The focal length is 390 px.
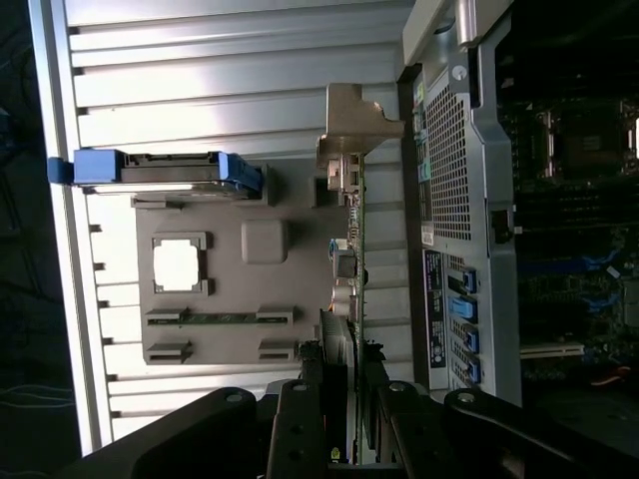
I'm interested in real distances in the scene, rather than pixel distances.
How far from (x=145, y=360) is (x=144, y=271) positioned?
0.088 m

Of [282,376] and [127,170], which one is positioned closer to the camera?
[127,170]

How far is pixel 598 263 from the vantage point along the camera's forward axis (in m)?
0.376

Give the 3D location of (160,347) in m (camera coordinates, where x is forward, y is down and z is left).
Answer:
(0.391, 0.103, 0.158)

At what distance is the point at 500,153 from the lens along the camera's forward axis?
22.8cm

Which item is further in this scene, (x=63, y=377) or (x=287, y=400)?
(x=63, y=377)

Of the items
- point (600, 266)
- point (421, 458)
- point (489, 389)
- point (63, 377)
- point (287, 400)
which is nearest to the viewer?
point (421, 458)

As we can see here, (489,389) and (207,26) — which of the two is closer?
(489,389)

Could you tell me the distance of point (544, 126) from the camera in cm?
37.0

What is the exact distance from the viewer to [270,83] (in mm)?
393

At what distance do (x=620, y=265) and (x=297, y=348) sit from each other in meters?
0.330

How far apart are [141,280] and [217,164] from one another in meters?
0.214

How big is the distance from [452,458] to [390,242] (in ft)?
1.094

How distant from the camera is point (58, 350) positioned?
125.8 cm

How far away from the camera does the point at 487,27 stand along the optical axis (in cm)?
22.7

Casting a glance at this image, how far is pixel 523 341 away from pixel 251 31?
410 mm

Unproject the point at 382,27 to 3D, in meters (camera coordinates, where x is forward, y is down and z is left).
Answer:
(0.385, -0.214, -0.064)

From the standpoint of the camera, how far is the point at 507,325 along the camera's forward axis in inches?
9.22

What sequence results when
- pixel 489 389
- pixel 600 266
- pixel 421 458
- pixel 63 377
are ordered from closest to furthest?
pixel 421 458 < pixel 489 389 < pixel 600 266 < pixel 63 377

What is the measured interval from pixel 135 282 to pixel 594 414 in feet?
1.476

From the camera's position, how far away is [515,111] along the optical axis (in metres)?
0.371

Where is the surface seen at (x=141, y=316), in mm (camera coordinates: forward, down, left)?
(404, 75, 183)

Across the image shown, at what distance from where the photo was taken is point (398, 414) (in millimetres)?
92
